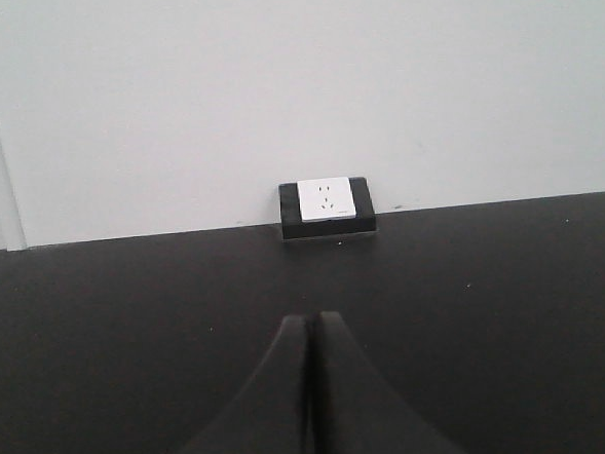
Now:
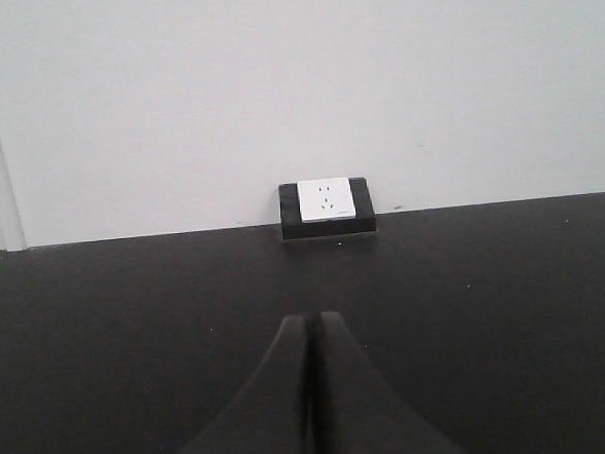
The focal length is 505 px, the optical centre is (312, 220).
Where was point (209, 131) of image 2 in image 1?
[209, 131]
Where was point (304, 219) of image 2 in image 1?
[304, 218]
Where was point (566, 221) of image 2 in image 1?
[567, 220]
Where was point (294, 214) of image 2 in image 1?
[294, 213]
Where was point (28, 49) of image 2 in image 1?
[28, 49]
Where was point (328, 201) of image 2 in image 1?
[328, 201]
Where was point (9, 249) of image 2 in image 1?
[9, 248]
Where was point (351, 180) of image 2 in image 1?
[351, 179]
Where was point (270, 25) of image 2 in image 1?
[270, 24]
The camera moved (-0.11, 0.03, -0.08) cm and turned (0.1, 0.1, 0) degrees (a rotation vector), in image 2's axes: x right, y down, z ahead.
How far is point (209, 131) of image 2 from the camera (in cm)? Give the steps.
Same point in image 1: (209, 131)
Lens distortion: small
Corrected for the turn = (209, 131) rotated by (-0.1, -0.1, 0) degrees = (208, 132)
Disparity in x = 208 - 209 = -1 px, too small to triangulate
Depth ≈ 80.5 cm
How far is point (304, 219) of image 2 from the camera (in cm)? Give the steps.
Same point in image 1: (304, 218)
Lens distortion: small
Corrected for the turn = (304, 218) rotated by (-0.1, -0.1, 0) degrees = (303, 219)
Disparity in x = 303 - 304 = -1 px, too small to triangulate
Depth ≈ 77.7 cm
